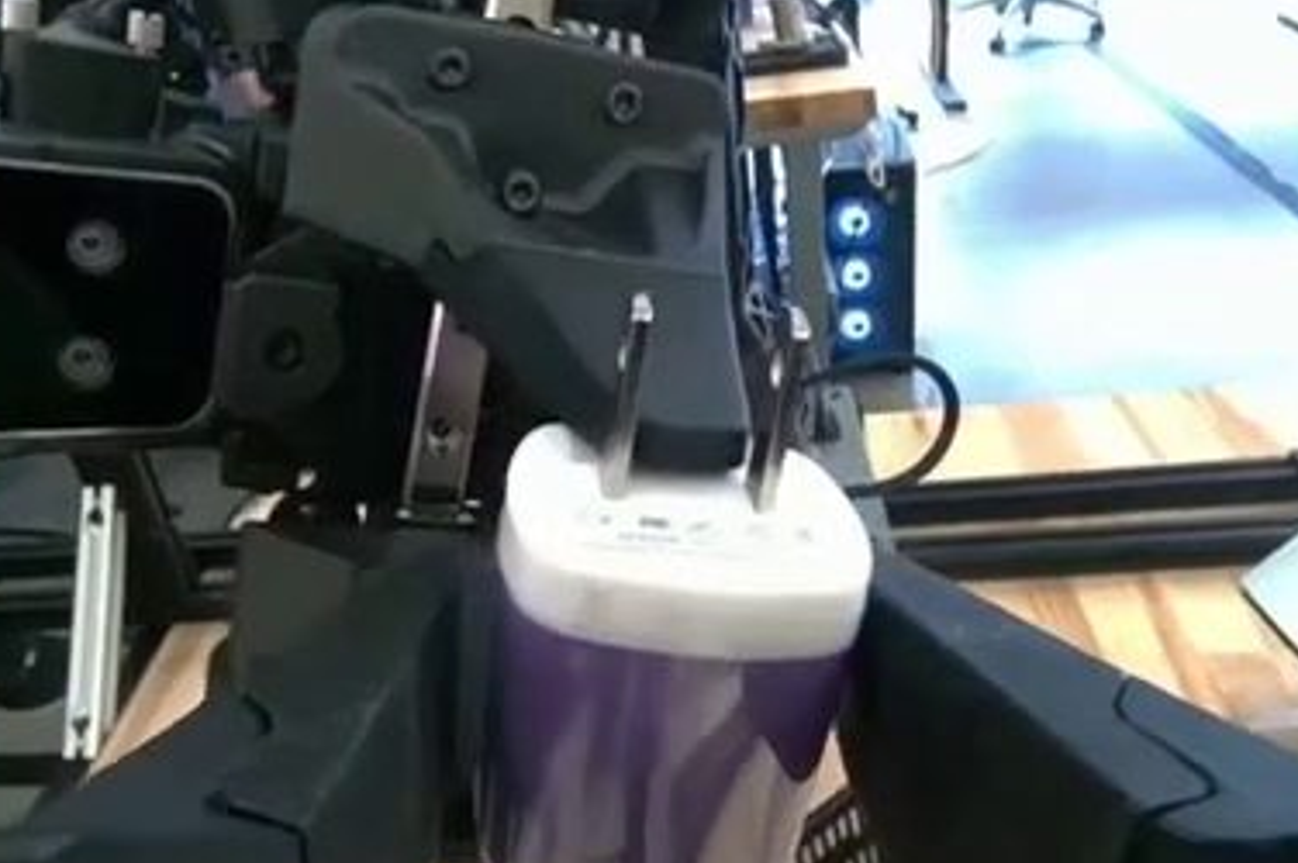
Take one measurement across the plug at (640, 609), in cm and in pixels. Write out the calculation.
Real size ~ 2.9 cm
Opposite edges: (501, 594), (854, 633)
Size in the image = sqrt((854 - 501)**2 + (633 - 594)**2) = 355 px
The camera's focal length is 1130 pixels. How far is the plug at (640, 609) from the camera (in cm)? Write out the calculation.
Distance from the camera = focal length * real size / size in the image = 1130 * 2.9 / 355 = 9.2 cm
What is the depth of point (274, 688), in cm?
7.4
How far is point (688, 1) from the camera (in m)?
0.161
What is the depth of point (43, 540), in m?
0.790
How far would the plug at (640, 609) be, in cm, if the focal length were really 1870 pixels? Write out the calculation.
Distance from the camera = focal length * real size / size in the image = 1870 * 2.9 / 355 = 15.3 cm
